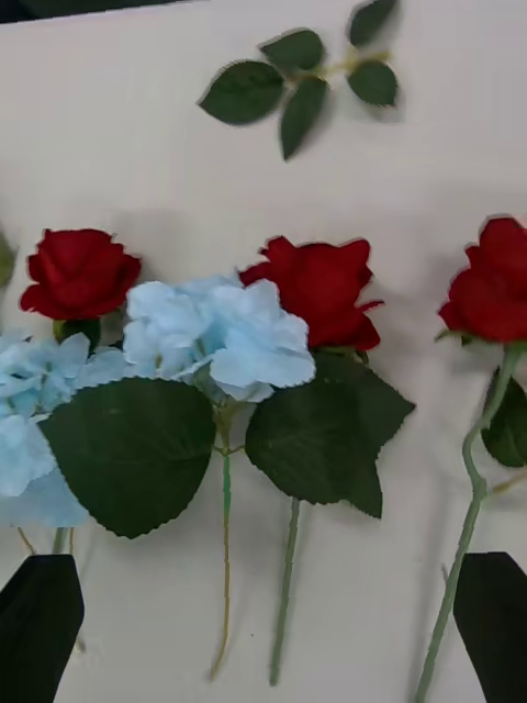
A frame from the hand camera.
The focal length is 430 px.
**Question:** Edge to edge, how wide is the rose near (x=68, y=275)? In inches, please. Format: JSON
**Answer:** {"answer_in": 3.1}

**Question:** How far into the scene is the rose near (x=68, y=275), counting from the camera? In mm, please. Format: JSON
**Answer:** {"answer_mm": 314}

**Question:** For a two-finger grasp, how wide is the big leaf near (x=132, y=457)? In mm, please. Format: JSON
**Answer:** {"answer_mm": 81}

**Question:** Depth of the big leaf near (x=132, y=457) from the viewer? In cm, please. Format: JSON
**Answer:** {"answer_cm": 21.9}

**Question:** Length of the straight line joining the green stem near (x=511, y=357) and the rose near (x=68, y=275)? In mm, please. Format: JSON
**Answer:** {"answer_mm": 293}

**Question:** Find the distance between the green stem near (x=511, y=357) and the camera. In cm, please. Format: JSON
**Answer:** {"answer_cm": 23.3}

